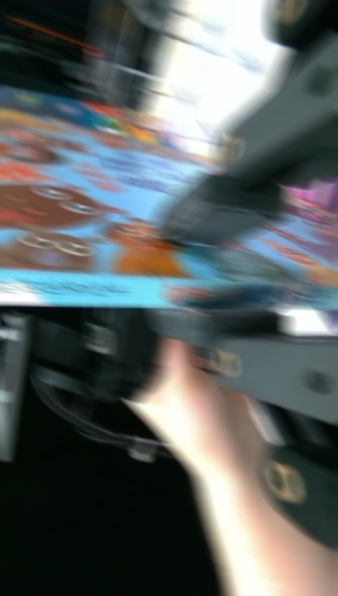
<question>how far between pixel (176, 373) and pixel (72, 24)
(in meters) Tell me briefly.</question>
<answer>Straight line: 1.977 m.</answer>
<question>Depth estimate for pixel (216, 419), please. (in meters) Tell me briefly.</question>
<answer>About 0.223 m from the camera.</answer>
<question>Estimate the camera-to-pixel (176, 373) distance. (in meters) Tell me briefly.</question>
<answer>About 0.206 m from the camera.</answer>
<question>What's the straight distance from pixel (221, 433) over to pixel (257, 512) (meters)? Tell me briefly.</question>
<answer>0.070 m or so.</answer>
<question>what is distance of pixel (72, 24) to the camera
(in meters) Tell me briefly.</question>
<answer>I'd estimate 1.506 m.</answer>
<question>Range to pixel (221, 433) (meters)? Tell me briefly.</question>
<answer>Roughly 0.227 m from the viewpoint.</answer>
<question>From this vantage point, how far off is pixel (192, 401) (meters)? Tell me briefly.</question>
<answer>The depth is 0.214 m.</answer>
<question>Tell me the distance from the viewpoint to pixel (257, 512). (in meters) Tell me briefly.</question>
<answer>Depth: 0.233 m.</answer>
